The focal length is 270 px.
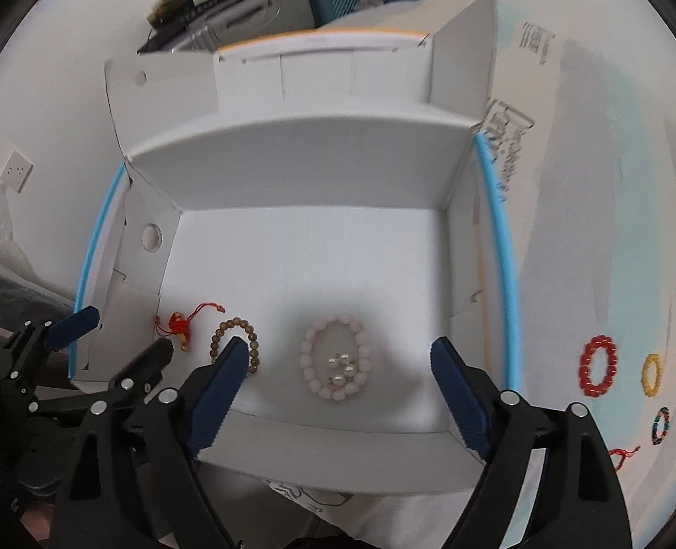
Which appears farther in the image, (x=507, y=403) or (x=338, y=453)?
(x=338, y=453)

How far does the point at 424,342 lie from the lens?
0.231m

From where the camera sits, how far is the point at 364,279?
0.839 ft

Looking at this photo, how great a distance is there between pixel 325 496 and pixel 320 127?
33.0cm

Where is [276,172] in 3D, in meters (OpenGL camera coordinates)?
(-0.058, 0.095, -0.239)

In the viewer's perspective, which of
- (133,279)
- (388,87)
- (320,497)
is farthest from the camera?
(388,87)

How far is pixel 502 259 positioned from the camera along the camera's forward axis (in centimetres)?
13.2

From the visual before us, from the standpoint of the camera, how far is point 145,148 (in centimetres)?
19.9

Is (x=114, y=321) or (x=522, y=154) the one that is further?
(x=522, y=154)

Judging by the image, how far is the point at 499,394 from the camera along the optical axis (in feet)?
0.228

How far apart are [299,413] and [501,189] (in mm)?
329

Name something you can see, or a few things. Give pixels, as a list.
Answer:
- pink bead bracelet [336,357]
- yellow ring [651,373]
- dark multicoloured ring [662,425]
- red bead ring [599,365]

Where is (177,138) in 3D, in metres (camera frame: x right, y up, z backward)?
(-0.145, 0.122, -0.192)

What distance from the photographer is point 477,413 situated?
0.066 metres

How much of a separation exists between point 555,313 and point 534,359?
0.056 meters

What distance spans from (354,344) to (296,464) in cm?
12.3

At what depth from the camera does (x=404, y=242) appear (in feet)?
0.861

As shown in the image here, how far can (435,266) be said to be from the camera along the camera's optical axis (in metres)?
0.251
